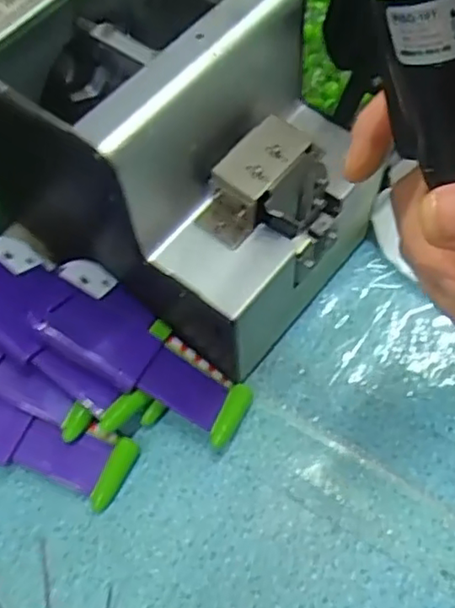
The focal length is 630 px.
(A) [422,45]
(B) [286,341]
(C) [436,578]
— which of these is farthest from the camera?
(B) [286,341]

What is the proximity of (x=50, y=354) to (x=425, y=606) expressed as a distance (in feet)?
0.71

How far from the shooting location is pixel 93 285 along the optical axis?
0.34m

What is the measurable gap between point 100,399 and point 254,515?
9.7 cm

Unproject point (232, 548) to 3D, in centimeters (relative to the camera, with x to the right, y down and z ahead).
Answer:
(0.3, 12.0, 30.7)

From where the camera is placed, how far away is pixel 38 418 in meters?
0.32

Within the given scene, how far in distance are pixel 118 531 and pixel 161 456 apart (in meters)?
0.04

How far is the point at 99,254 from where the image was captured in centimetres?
33.6

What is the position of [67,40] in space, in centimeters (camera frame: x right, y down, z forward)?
(-7.6, -12.5, 30.8)

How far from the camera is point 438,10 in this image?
0.16m

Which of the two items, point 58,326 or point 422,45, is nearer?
point 422,45

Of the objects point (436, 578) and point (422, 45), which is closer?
point (422, 45)

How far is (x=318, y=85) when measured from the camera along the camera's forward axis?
0.38 meters

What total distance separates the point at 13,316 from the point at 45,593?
5.34 inches

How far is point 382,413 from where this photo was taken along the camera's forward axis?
33.6cm

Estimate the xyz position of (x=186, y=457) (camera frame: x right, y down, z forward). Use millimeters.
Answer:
(-22, 81, 331)

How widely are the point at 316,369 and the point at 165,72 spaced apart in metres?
0.17

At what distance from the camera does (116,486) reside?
12.66 inches

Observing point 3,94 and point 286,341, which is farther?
point 286,341

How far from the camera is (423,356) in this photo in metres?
0.35

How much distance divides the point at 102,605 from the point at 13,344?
133mm

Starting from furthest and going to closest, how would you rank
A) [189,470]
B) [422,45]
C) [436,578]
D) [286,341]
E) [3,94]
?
[286,341] > [189,470] > [436,578] > [3,94] > [422,45]

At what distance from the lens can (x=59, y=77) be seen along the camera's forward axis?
12.55 inches
